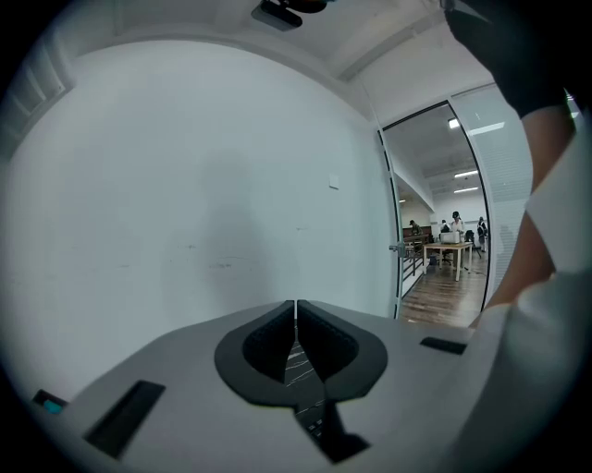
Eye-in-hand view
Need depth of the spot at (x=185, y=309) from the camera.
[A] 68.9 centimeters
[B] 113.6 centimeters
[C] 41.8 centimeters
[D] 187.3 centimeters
C
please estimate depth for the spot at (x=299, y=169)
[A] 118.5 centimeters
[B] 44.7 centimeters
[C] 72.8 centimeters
C
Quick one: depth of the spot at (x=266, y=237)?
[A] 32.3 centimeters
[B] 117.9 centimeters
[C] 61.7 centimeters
C
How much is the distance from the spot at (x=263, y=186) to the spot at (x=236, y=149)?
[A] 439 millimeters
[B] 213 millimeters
B
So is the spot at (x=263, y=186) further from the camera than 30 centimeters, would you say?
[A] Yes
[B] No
A
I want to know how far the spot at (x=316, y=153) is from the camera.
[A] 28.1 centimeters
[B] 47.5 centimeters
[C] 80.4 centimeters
C
